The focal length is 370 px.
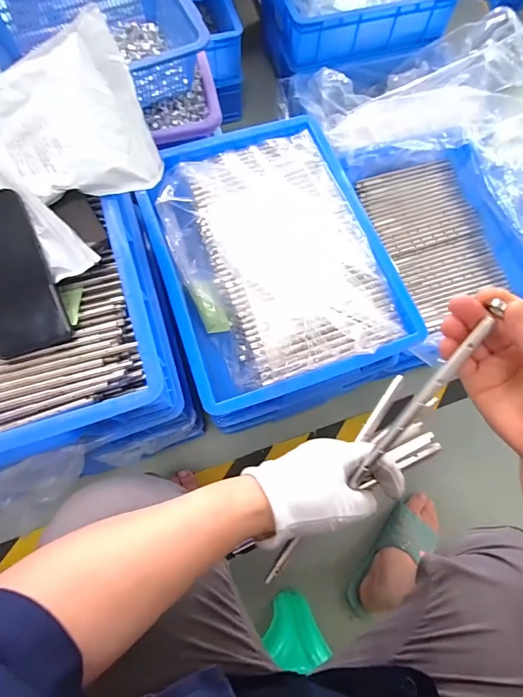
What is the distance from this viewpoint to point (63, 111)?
392 millimetres

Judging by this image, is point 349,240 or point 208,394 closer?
point 208,394

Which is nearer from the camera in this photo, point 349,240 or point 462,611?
point 462,611

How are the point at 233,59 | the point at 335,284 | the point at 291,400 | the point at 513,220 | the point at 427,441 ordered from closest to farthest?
1. the point at 427,441
2. the point at 335,284
3. the point at 291,400
4. the point at 513,220
5. the point at 233,59

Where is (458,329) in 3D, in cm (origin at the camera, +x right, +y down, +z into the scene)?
(13.9, -1.4, 26.4)

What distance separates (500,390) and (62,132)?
478 mm

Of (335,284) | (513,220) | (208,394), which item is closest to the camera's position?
(208,394)

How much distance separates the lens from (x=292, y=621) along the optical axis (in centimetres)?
57.0

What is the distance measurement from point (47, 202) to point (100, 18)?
0.659ft

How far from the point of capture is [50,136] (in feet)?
1.290

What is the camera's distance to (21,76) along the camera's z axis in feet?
1.290

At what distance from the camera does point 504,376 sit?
0.274 metres

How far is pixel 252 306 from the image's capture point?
1.555 ft

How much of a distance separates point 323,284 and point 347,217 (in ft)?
0.379

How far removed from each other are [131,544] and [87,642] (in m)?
0.055

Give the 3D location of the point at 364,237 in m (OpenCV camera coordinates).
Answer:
(0.143, -0.154, 0.518)

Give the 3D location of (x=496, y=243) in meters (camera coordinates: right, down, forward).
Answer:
(0.439, -0.196, 0.697)

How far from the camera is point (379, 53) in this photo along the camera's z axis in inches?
36.38

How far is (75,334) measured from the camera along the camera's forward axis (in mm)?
398

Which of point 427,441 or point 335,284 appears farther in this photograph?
point 335,284

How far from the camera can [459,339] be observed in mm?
265

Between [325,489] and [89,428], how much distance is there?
0.268 meters

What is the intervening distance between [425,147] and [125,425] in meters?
0.691
